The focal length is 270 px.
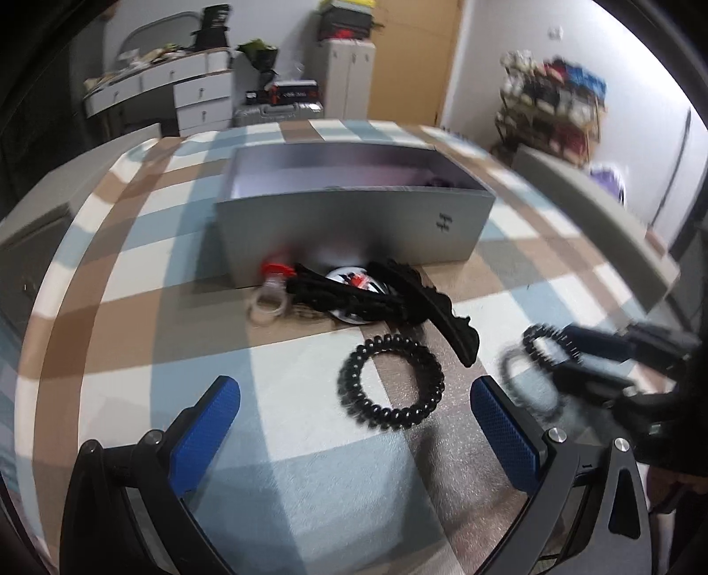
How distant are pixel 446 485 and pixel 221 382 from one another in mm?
112

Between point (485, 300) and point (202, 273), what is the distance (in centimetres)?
20.8

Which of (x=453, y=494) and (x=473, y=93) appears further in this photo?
(x=473, y=93)

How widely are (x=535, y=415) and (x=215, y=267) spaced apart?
0.777 ft

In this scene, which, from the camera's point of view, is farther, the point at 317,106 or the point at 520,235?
the point at 317,106

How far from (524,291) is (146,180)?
1.576 feet

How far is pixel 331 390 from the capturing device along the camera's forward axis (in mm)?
132

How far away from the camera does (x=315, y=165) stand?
8.27 inches

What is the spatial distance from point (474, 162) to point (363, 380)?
45.5cm

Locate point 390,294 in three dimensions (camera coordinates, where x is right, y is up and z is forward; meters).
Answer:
(0.022, 0.005, 0.163)

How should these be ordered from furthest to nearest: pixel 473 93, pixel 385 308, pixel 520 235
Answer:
1. pixel 473 93
2. pixel 520 235
3. pixel 385 308

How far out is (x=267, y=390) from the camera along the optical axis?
0.420 feet

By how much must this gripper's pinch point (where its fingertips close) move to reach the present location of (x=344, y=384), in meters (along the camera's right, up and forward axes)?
(-0.005, -0.007, 0.005)

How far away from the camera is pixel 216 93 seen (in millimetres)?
1046

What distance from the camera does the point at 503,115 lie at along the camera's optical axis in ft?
3.923

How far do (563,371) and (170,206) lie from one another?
1.188 ft

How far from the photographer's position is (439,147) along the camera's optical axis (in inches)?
17.31

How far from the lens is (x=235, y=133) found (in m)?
0.408

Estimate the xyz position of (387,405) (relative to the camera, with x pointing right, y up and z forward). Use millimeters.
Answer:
(16, -52, 130)

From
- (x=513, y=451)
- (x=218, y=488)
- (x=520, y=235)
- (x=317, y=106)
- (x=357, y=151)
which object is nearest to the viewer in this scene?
(x=513, y=451)

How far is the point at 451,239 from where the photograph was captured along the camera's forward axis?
18.7cm

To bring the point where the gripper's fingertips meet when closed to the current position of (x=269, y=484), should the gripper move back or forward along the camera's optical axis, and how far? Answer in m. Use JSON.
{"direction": "back", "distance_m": 0.033}

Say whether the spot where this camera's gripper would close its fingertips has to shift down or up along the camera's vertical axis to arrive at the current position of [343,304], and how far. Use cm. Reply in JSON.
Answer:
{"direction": "up", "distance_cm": 3.4}

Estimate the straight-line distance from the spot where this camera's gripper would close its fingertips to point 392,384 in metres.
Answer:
0.023

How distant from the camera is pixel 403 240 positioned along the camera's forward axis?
0.176 meters

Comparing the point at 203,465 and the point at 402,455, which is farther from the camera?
the point at 402,455

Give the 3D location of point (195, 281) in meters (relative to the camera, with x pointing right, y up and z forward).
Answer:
(-0.112, 0.015, 0.168)
